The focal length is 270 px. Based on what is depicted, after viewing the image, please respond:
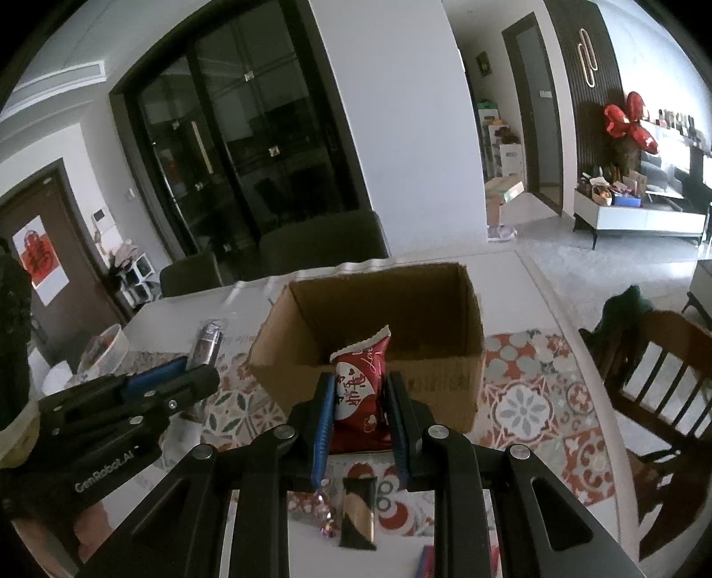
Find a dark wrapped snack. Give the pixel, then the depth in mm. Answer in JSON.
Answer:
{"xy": [358, 511], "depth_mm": 234}

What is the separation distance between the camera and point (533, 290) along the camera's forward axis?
43.6cm

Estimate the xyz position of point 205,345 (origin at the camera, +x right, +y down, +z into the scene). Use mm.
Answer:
(-94, 24, 148)

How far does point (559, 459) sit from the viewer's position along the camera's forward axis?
0.21 m

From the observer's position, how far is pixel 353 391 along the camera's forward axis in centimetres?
10.9

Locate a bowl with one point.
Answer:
(106, 347)

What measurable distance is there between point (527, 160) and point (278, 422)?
3.53m

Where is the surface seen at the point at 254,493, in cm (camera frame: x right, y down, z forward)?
(-2.5, 4.4, 5.0)

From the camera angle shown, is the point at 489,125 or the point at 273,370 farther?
the point at 489,125

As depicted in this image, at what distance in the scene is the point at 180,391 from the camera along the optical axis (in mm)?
114

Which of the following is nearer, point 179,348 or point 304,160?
point 179,348

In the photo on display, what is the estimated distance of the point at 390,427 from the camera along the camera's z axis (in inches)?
3.70

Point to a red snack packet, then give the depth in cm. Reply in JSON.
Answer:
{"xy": [360, 391], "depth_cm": 10.8}

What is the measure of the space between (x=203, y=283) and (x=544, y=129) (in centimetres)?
338.5

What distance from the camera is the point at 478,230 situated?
52.37 inches

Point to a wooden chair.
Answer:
[669, 330]

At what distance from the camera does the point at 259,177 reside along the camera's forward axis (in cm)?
139.2

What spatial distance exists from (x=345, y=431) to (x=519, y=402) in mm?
291

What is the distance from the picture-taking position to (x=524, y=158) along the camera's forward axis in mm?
2479

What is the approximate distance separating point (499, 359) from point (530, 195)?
314.2cm

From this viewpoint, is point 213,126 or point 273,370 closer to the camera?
point 273,370

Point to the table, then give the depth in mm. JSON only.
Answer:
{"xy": [525, 400], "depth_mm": 291}

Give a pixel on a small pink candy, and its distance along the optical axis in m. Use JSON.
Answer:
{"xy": [328, 527], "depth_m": 0.231}
